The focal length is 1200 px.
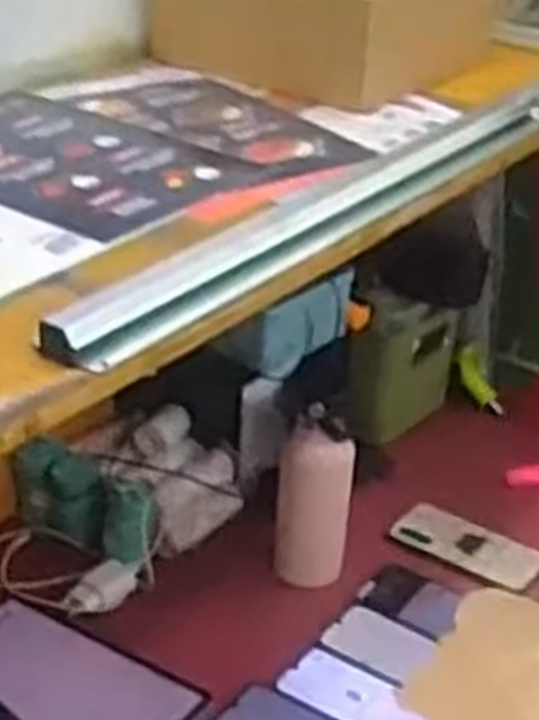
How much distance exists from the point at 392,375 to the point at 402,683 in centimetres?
48.4

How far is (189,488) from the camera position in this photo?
1.271 meters

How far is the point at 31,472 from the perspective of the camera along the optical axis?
131.4cm

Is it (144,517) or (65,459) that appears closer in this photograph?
(144,517)

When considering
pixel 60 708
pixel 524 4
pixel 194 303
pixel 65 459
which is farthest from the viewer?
pixel 524 4

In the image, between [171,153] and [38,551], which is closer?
[171,153]

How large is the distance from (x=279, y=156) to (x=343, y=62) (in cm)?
20.2

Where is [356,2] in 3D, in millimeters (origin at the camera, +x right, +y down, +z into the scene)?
(84, -340, 1215)

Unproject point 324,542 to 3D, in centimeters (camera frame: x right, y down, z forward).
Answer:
(5.6, 18.8, 122.3)

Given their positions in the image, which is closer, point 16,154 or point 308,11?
point 16,154

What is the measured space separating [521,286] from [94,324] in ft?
2.904

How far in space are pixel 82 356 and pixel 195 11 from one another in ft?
2.184

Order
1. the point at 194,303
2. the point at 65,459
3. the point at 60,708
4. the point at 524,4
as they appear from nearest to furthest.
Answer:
the point at 194,303 < the point at 60,708 < the point at 65,459 < the point at 524,4

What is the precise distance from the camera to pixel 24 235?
2.978 ft

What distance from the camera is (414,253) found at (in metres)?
1.433

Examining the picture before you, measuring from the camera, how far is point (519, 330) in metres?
1.552

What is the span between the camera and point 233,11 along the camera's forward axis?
1.289m

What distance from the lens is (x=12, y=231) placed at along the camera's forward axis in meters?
0.910

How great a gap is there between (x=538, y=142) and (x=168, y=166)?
0.374 metres

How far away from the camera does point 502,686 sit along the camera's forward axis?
1.094m

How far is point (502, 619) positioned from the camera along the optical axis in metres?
1.187

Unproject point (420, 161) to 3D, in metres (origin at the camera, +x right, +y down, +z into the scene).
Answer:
(0.128, -0.166, 1.054)

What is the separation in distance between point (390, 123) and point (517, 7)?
1.259 feet
